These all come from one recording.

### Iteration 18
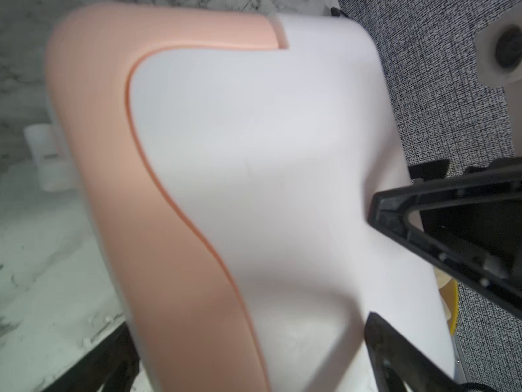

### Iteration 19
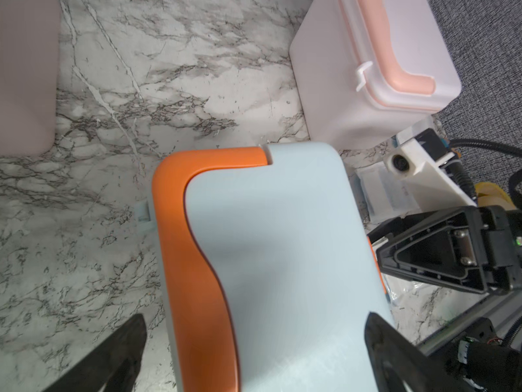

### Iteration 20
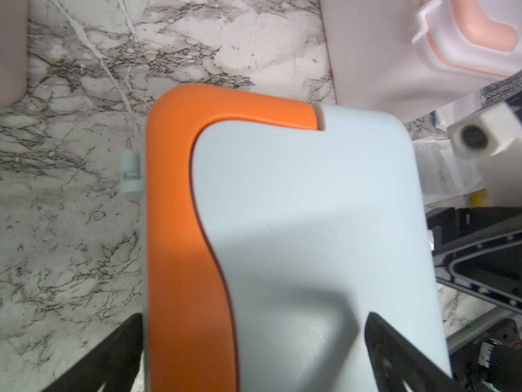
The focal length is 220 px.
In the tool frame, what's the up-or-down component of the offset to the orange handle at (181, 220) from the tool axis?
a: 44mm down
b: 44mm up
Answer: b
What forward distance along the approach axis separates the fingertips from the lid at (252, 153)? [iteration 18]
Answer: 7mm
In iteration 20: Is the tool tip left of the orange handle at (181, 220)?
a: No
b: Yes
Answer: a
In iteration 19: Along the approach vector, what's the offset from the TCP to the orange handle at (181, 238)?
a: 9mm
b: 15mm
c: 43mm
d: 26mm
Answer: c
